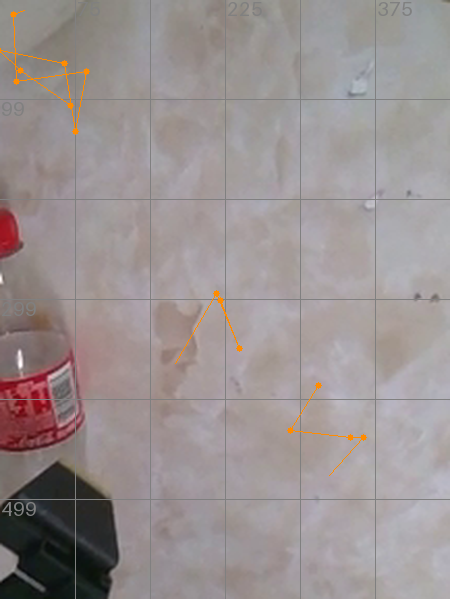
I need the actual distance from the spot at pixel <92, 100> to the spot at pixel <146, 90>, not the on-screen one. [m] 0.029
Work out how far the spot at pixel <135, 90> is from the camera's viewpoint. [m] 0.404
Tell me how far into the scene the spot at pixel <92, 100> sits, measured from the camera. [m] 0.412
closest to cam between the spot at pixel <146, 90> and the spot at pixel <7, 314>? spot at pixel <146, 90>
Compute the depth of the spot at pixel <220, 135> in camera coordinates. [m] 0.400
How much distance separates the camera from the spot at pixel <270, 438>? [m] 0.463
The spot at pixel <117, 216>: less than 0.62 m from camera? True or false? true
